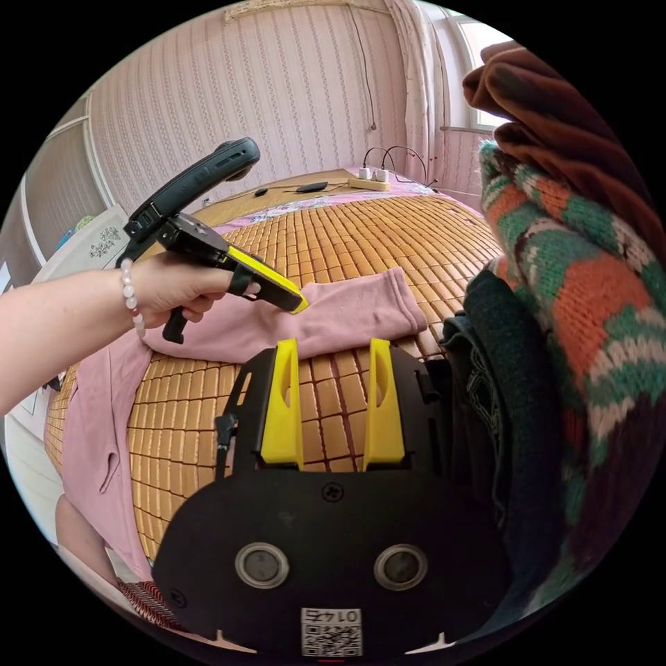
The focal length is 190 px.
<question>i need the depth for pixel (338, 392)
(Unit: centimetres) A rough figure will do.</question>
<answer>18 centimetres</answer>
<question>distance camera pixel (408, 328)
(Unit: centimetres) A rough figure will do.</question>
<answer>20 centimetres</answer>
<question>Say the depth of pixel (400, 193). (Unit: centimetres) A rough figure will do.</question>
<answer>56 centimetres</answer>
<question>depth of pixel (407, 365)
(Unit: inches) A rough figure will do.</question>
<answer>4 inches</answer>
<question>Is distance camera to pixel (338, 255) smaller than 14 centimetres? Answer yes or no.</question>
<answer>no</answer>
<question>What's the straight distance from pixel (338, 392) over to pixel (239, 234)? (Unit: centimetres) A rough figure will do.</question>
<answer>60 centimetres</answer>
